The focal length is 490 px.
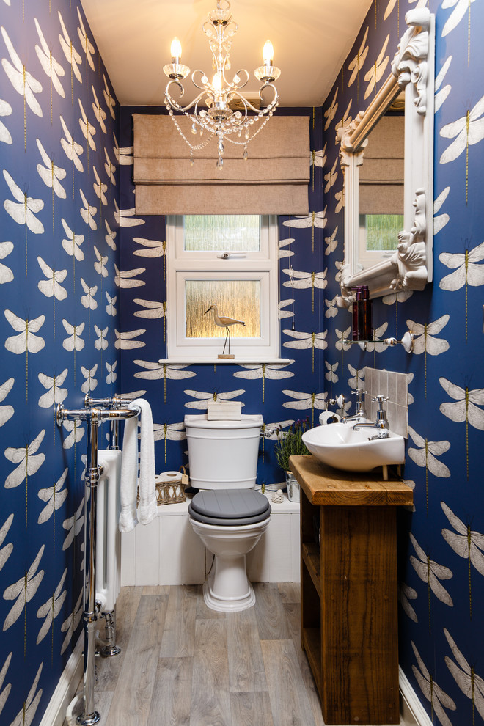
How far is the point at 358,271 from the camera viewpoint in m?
2.10

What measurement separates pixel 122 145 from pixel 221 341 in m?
1.23

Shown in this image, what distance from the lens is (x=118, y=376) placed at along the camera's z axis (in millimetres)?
2725

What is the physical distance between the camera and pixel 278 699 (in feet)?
5.30

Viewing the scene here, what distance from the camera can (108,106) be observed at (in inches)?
95.3

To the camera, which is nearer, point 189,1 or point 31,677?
point 31,677

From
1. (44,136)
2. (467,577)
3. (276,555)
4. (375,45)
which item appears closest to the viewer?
(467,577)

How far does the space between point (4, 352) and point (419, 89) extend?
133cm

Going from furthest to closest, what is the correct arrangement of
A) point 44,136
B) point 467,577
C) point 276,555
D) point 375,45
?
point 276,555, point 375,45, point 44,136, point 467,577

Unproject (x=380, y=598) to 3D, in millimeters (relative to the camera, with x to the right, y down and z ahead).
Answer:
(428, 724, 1506)

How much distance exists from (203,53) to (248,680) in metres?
2.63

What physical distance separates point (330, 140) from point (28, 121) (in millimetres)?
1774

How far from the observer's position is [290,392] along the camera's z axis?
2.80 meters

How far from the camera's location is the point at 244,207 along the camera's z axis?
107 inches

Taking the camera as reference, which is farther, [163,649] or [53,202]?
[163,649]

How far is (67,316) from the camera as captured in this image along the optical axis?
1.67 meters

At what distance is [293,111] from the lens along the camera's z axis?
2795mm

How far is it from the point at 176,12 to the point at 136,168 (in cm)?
85

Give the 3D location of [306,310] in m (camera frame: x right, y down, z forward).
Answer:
(0.37, -0.30, 2.82)

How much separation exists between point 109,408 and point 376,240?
3.84ft

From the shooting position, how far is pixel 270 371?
2787 mm

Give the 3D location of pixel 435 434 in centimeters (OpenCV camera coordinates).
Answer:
(54, 20, 136)

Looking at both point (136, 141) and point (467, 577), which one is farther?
point (136, 141)
